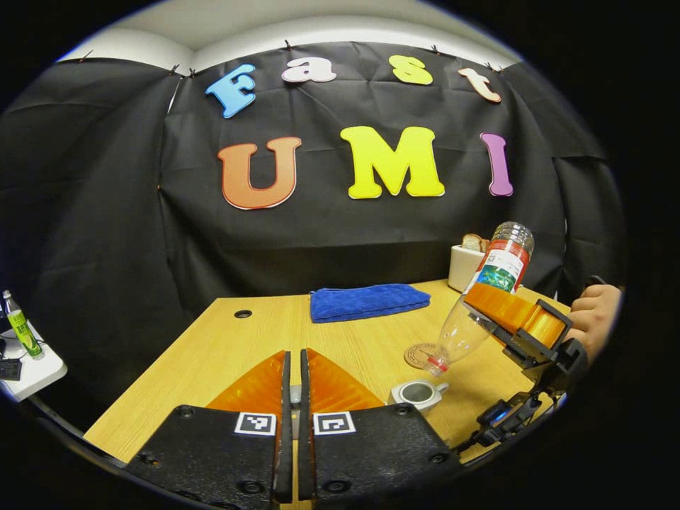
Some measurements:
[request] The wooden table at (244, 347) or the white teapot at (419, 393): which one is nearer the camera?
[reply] white teapot
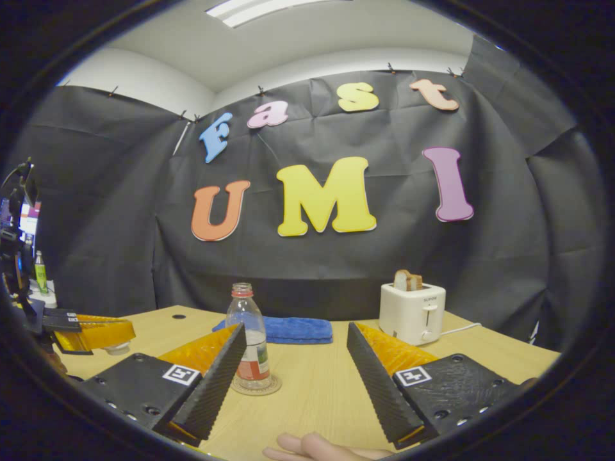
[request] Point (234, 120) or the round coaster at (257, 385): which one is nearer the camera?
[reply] round coaster at (257, 385)
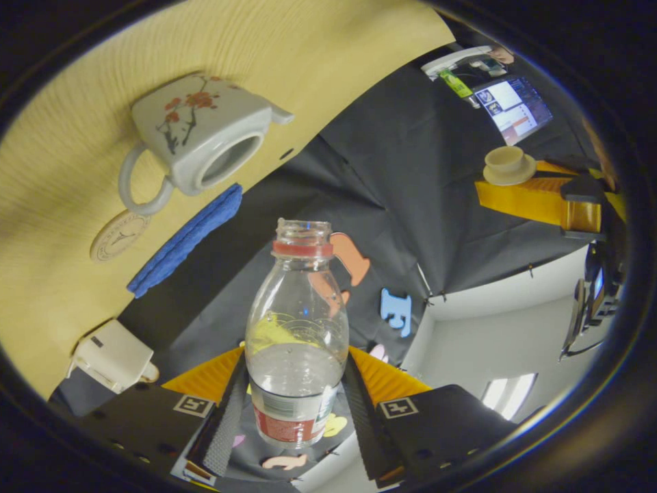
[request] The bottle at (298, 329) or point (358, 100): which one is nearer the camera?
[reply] bottle at (298, 329)
